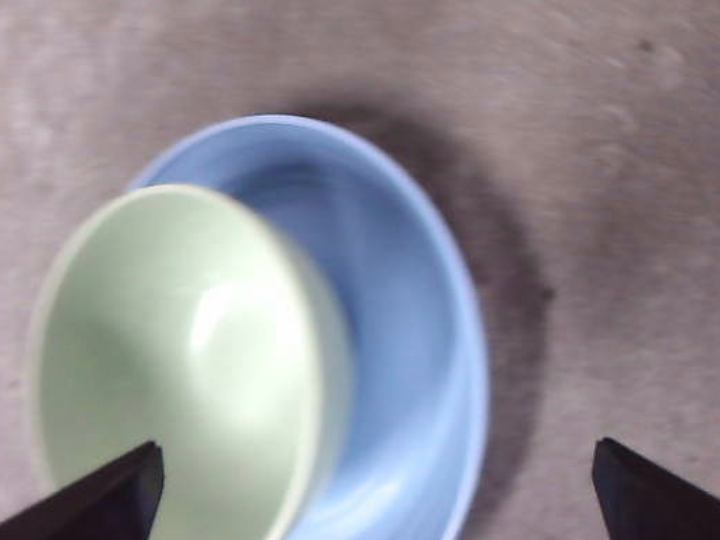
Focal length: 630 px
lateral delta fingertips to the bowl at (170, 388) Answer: left 90 millimeters
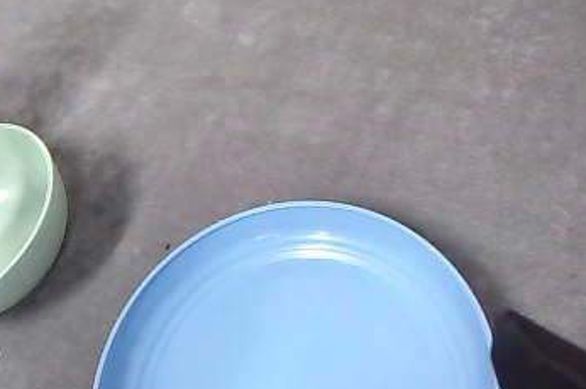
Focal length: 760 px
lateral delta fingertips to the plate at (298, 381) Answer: right 43 millimeters
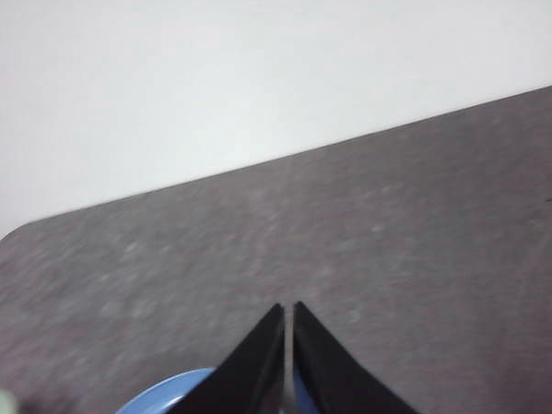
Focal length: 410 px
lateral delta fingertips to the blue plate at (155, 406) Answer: left 123 millimeters
